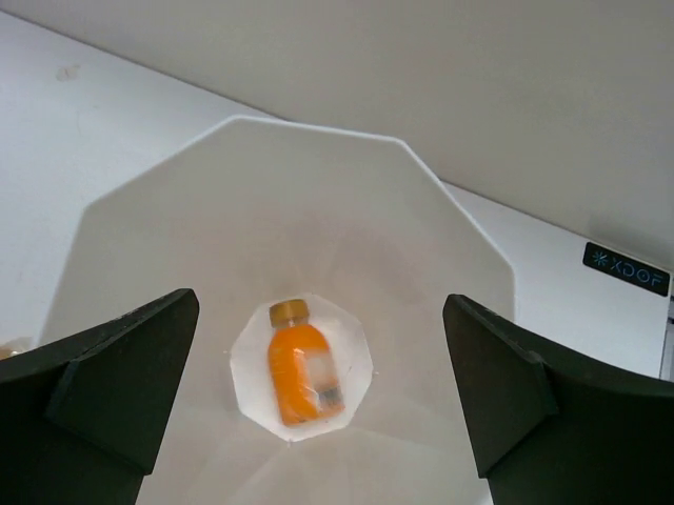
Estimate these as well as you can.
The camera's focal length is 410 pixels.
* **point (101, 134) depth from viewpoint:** 52.7cm
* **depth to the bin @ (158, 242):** 25.4cm
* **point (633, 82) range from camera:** 33.1cm
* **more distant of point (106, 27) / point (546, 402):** Point (106, 27)
